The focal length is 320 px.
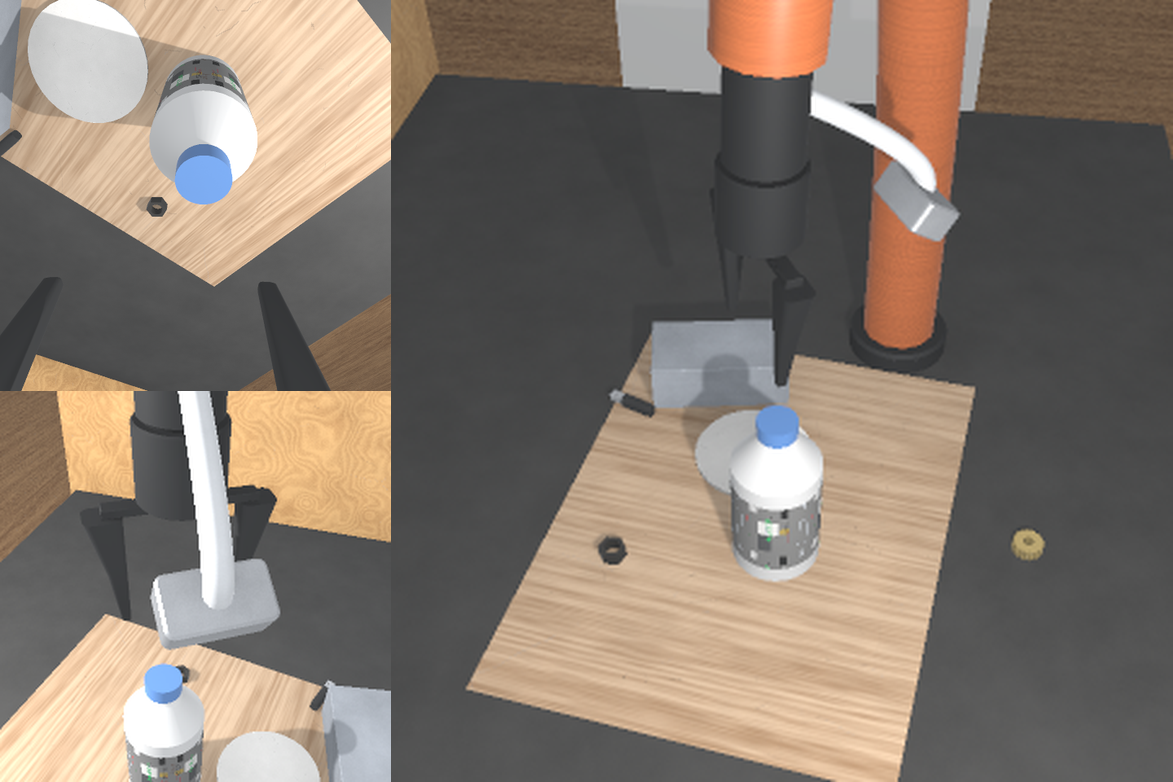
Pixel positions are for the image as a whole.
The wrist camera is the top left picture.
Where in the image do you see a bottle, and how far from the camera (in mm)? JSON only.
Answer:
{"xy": [203, 130], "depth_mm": 176}

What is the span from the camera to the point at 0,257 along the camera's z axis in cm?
40.3

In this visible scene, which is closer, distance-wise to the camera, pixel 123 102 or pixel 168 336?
pixel 123 102

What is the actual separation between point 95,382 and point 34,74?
0.514m

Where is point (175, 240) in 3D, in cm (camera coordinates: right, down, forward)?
(-2.4, 5.3, 38.1)

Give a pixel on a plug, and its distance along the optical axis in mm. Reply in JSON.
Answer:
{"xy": [4, 145], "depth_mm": 300}

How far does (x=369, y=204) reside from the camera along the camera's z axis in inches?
13.75

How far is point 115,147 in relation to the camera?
313 mm

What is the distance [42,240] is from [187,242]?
0.175m

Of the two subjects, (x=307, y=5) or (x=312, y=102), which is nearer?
(x=307, y=5)

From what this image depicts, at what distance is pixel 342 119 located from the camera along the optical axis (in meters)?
0.295

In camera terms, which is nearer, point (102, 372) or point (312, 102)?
point (312, 102)

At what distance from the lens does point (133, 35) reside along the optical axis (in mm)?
254

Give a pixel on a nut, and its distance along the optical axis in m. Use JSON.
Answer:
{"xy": [157, 211], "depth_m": 0.351}

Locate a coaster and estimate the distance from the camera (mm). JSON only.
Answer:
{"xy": [88, 59], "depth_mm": 264}

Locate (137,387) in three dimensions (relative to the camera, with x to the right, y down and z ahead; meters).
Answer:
(-0.107, 0.352, 0.588)

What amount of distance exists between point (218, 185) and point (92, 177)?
20.3 cm

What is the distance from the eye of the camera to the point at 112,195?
346mm

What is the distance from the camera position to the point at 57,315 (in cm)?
47.0

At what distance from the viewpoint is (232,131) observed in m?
0.182

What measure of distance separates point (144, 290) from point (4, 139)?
25.2cm
